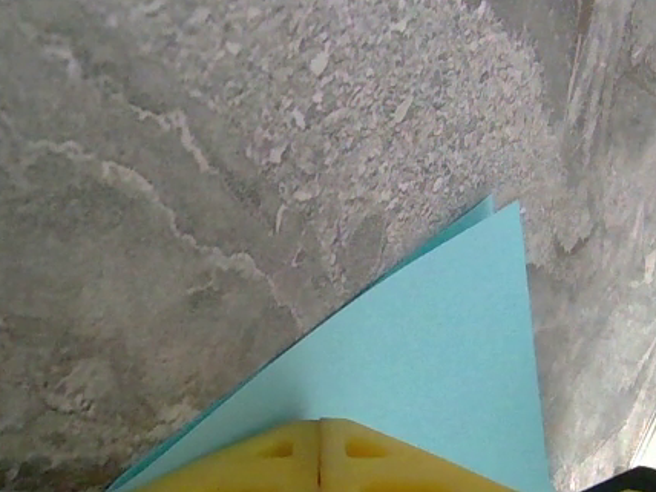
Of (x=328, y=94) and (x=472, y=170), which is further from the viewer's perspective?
(x=472, y=170)

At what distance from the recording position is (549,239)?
0.576 ft

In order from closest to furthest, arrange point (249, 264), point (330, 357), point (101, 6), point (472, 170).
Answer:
1. point (101, 6)
2. point (249, 264)
3. point (330, 357)
4. point (472, 170)

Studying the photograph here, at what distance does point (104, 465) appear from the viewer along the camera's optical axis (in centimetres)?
6.7

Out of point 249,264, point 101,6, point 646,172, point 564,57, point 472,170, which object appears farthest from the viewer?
point 646,172

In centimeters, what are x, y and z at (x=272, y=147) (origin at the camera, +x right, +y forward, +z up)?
(-0.7, 7.5, 1.2)

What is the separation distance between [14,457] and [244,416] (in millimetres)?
33

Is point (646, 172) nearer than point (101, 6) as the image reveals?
No

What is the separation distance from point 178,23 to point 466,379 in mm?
116

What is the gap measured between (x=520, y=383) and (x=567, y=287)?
40 mm

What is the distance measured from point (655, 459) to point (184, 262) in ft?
2.344

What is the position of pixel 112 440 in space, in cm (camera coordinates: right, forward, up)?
(-2.4, 6.7, -2.2)

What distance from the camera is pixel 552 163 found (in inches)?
6.38

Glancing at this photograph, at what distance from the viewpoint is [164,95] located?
6.1 cm

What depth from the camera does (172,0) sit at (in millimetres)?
59

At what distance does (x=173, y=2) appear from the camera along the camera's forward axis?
59 mm

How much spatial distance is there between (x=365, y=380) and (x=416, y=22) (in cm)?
6.2

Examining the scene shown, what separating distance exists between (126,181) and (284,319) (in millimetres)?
34

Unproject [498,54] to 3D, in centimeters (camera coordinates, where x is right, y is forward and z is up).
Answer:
(3.4, 12.0, 3.8)

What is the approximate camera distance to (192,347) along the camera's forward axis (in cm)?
7.3

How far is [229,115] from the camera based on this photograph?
0.069m

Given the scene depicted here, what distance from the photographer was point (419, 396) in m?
0.129
